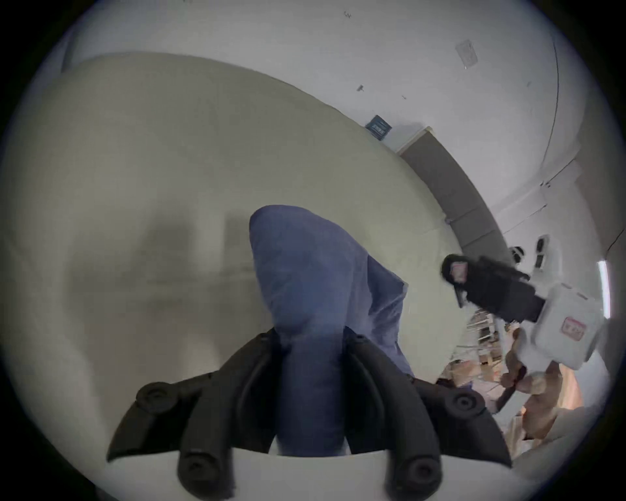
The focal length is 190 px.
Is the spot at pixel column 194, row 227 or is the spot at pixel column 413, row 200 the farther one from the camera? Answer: spot at pixel column 413, row 200
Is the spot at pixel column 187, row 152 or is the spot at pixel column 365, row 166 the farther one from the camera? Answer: spot at pixel column 365, row 166
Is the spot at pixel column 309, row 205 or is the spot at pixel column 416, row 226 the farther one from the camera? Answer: spot at pixel column 416, row 226
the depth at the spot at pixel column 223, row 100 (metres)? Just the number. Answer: 0.256
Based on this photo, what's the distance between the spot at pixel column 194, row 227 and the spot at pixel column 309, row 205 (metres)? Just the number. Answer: 0.152
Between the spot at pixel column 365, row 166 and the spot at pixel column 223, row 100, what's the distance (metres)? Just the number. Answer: 0.403
